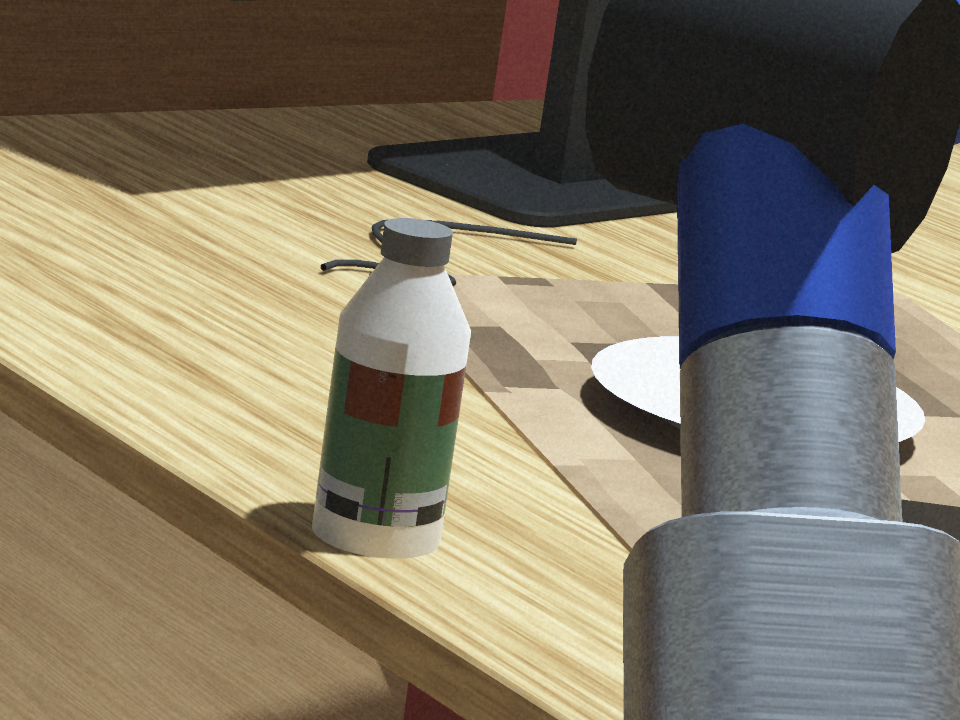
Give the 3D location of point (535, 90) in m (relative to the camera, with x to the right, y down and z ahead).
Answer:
(0.058, -0.283, 3.082)

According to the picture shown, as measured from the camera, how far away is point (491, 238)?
6.005ft

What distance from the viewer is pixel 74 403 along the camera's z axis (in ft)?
4.665

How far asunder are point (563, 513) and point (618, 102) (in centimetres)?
69.6

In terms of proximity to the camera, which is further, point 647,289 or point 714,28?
point 647,289

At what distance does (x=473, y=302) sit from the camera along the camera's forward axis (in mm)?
1678

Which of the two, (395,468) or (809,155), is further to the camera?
(395,468)

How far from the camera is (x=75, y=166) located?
185.6 cm

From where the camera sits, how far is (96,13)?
5.029m

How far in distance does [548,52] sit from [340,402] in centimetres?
182.3

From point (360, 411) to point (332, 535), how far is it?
6.0cm

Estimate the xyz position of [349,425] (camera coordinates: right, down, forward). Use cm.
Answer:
(-5.7, 2.8, 127.2)

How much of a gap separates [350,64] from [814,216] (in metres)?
4.737

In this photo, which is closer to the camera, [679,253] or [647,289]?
[679,253]

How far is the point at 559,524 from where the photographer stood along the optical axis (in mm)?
1356

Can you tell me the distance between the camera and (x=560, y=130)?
1.945m

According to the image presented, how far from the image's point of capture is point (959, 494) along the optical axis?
1471 millimetres

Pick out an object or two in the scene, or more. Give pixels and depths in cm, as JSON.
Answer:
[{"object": "monitor", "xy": [524, 164], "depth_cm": 199.0}]
